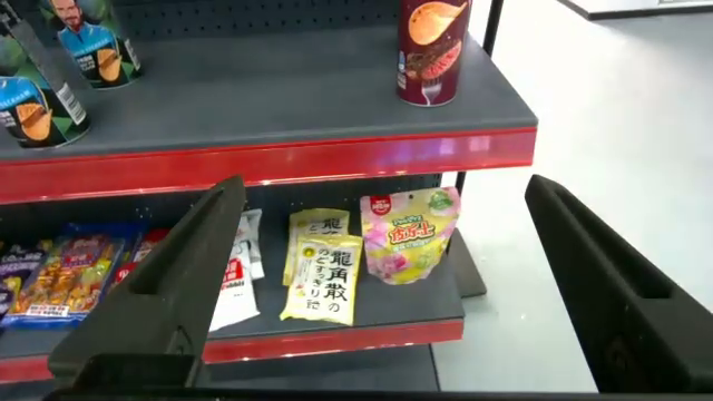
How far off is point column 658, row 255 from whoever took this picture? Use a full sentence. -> Point column 658, row 255 has a depth from the camera of 1.495 meters.
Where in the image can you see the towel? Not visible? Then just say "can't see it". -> can't see it
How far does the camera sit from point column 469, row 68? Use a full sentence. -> Judging by eye, point column 469, row 68 is 0.452 meters from the camera.
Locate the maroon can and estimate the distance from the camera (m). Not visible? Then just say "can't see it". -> column 432, row 50, 0.347 meters
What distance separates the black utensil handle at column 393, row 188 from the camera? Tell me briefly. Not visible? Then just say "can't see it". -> can't see it
